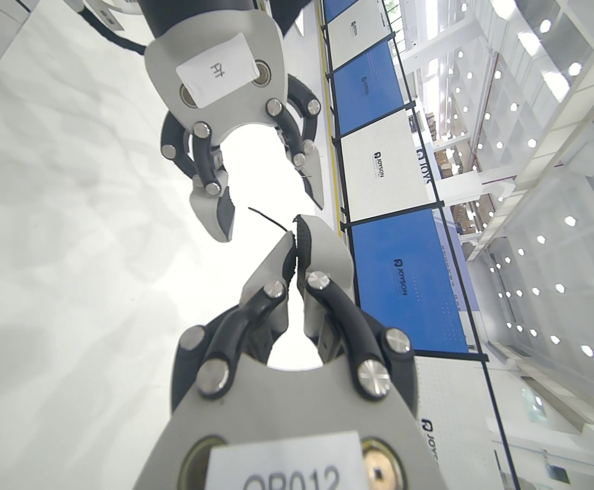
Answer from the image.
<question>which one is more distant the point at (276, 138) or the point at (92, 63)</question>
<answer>the point at (276, 138)</answer>
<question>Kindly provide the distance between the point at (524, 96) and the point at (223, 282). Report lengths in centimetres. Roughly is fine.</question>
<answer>around 628 centimeters</answer>
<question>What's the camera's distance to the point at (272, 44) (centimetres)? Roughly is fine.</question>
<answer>around 11 centimeters</answer>
